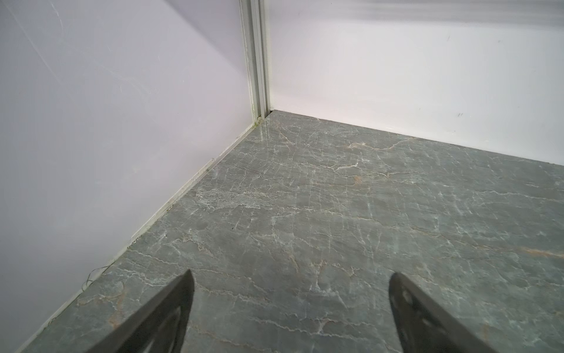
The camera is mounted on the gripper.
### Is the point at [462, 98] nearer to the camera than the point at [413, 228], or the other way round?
point at [413, 228]

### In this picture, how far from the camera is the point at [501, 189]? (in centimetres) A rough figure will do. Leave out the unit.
28

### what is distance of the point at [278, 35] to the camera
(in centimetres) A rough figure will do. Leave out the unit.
41

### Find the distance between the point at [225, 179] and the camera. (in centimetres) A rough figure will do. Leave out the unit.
30

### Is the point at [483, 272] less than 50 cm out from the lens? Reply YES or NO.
YES

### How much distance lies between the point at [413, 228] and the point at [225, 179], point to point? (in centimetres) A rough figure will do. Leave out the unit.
26

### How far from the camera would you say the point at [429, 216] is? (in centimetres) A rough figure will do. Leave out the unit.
25

